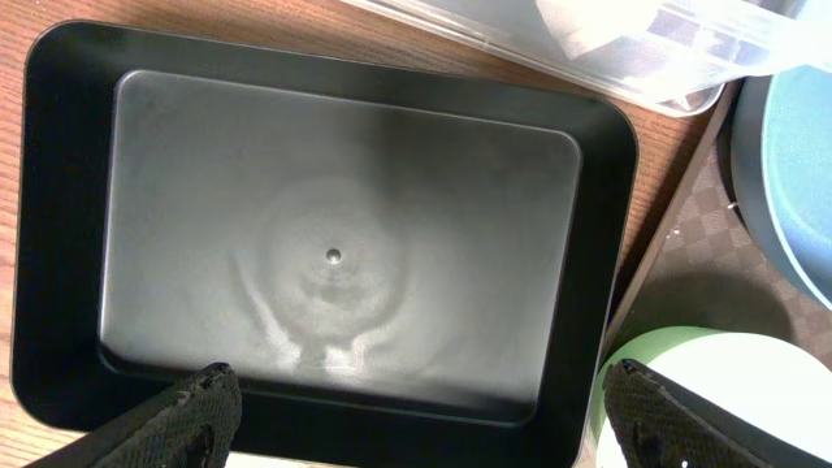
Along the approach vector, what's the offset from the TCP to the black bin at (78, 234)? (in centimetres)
approx. 12.0 cm
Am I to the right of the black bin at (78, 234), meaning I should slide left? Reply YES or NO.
YES
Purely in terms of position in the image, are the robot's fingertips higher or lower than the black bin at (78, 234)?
lower
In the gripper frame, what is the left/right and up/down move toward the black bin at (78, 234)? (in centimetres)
17.3 cm to the left, then 2.1 cm down
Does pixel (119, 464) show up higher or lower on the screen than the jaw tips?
lower
